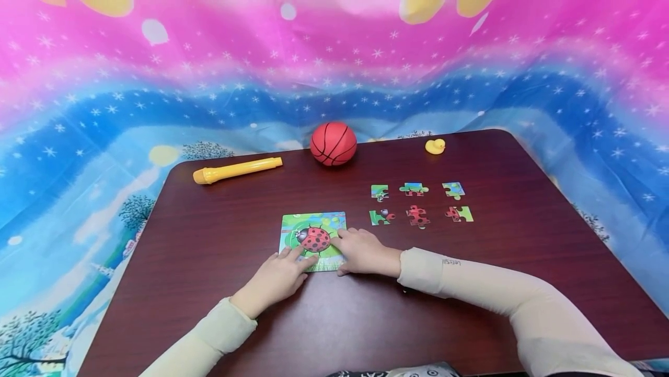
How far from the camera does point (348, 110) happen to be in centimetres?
63.5

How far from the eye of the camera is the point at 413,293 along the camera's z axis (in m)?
0.46

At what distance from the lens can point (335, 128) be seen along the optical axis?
0.61m

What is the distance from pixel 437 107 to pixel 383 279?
1.693 ft

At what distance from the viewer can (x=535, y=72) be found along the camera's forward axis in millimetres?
576

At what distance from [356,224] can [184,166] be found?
54.9 cm

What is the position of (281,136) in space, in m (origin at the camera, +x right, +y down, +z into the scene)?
(-0.138, -0.162, 0.693)

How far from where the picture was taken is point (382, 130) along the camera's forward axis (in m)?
0.70

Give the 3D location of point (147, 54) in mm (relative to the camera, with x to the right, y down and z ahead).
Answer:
(-331, -270, 444)

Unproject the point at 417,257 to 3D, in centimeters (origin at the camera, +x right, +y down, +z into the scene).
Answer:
(13.4, 11.8, 37.6)

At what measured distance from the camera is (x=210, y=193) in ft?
2.17

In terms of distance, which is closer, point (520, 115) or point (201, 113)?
point (201, 113)

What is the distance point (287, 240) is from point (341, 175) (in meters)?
0.24

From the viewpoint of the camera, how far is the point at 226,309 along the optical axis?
357 millimetres

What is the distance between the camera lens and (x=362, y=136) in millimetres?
715

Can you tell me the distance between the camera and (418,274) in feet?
1.19

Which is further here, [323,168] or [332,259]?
[323,168]

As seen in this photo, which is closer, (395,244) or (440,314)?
(440,314)

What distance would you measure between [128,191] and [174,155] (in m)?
0.17

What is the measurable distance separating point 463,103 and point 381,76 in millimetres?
277

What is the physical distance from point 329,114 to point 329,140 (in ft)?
0.29

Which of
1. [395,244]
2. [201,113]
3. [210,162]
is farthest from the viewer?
[210,162]

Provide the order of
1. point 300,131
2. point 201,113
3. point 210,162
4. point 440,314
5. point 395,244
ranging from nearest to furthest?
point 440,314 → point 395,244 → point 201,113 → point 300,131 → point 210,162
